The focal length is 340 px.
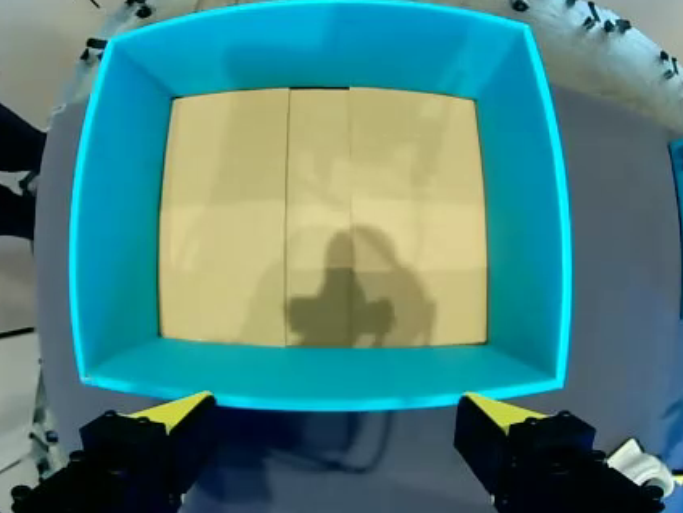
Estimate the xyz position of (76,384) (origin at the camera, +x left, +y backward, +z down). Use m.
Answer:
(0.358, -0.332, 0.169)

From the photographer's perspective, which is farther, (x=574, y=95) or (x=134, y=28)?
(x=134, y=28)

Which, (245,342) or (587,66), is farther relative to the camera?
(587,66)

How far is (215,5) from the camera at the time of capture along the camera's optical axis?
3.755ft

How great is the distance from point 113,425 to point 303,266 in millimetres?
276

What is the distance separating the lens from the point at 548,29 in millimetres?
1164

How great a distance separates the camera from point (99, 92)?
209mm

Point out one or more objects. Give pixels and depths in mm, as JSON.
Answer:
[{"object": "shoebox", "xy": [319, 213], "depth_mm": 340}]

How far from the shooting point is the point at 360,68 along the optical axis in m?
0.306

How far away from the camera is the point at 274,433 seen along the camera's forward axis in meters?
0.335

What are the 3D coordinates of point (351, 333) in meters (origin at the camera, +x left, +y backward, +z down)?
(-0.011, -0.336, 0.077)

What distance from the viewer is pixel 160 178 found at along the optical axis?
33.4cm

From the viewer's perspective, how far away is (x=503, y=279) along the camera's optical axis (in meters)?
0.305

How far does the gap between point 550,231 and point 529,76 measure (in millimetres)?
130

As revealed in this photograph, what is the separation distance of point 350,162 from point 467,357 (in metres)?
0.223

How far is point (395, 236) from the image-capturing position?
1.116 feet

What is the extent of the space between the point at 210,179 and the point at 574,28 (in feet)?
6.389

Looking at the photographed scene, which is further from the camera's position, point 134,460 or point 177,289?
point 177,289
